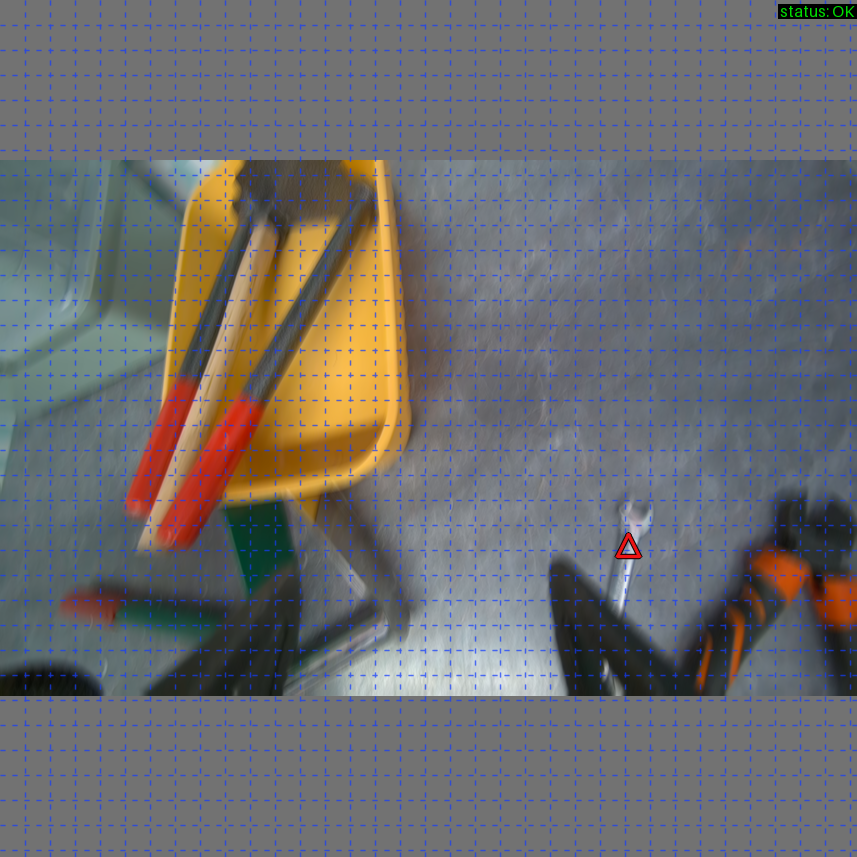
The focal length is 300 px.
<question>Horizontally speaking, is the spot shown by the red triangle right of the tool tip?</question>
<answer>Yes</answer>
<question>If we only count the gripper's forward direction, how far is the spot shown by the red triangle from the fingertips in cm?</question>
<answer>Estimated 8.7 cm.</answer>
